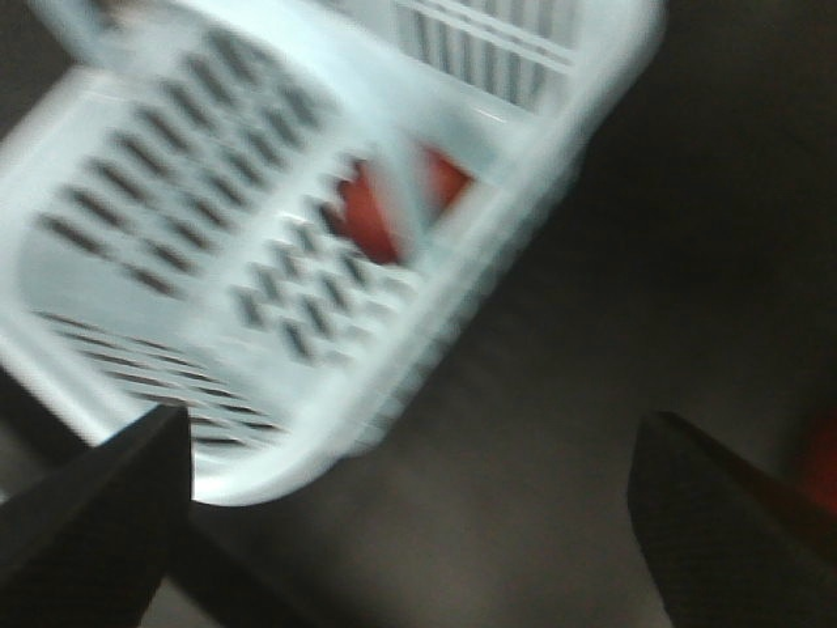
- the basket at x=523, y=196 z distance from camera: 9.8 inches.
